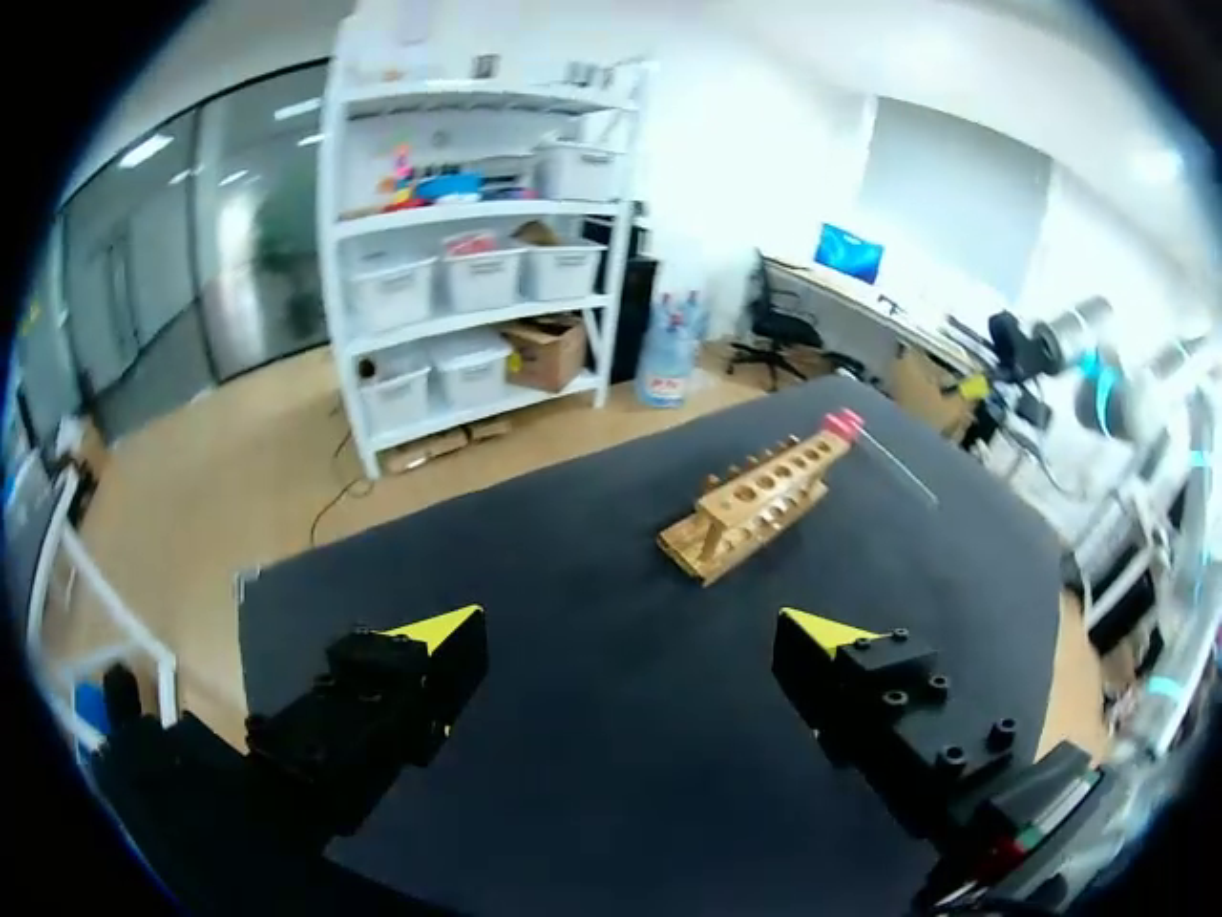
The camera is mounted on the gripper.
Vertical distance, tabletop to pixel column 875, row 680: 23.9 centimeters
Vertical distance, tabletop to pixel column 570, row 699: 0.0 centimeters
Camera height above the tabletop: 30.1 centimeters
